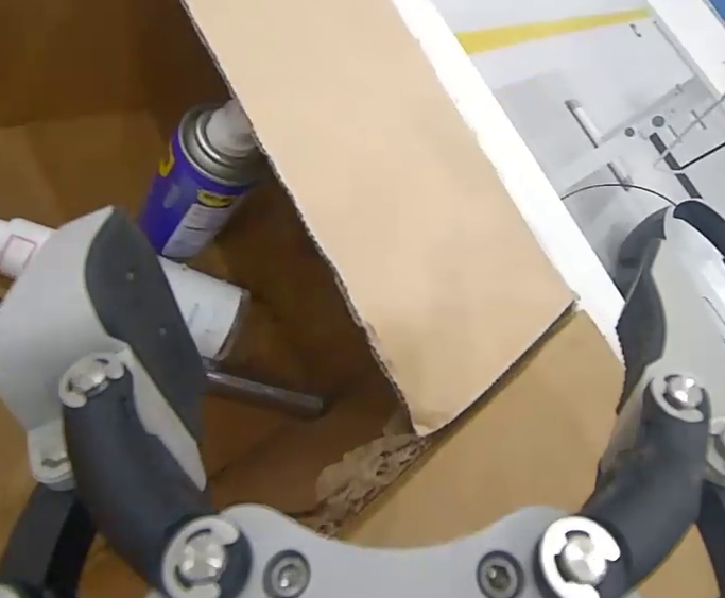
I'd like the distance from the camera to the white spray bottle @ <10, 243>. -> 238 mm
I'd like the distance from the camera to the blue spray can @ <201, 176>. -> 229 mm
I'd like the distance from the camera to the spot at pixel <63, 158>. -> 288 mm
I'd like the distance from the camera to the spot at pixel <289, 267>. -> 322 mm
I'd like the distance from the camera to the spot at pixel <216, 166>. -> 225 mm
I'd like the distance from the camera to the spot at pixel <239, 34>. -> 175 mm
